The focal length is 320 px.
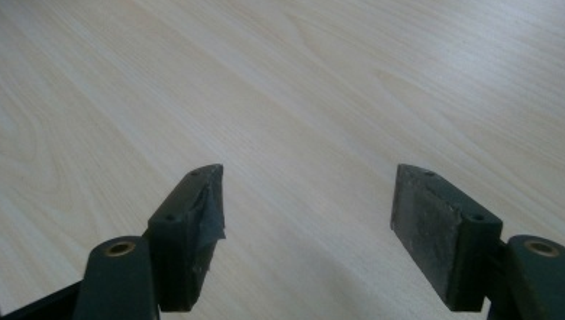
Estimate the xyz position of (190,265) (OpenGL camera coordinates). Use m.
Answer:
(-0.021, -0.024, -0.070)

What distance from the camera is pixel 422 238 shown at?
0.280 ft

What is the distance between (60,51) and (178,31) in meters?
0.09

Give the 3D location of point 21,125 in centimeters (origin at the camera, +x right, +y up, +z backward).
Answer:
(-16.6, 2.2, -19.7)

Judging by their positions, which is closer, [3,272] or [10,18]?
[3,272]

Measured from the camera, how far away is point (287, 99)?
0.670 ft

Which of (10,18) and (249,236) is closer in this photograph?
(249,236)

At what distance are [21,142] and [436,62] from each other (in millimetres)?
274

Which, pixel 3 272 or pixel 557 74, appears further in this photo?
pixel 557 74

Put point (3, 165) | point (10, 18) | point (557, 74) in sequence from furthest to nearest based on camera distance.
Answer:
point (10, 18), point (557, 74), point (3, 165)

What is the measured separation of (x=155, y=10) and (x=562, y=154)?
296 millimetres

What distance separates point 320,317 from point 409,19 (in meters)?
0.22

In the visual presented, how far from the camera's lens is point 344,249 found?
0.16 meters

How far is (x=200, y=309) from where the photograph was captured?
14.3 cm

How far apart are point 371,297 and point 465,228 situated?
9.1cm

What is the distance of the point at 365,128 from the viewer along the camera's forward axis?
0.19 meters

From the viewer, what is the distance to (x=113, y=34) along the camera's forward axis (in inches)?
9.41

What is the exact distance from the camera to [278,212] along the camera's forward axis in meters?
0.17

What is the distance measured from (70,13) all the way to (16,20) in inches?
1.60

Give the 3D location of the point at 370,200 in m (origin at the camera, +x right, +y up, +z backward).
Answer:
(0.047, -0.022, -0.169)

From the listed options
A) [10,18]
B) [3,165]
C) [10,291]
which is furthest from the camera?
[10,18]

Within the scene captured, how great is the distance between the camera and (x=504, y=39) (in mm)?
229

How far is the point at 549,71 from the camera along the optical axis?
0.21 m
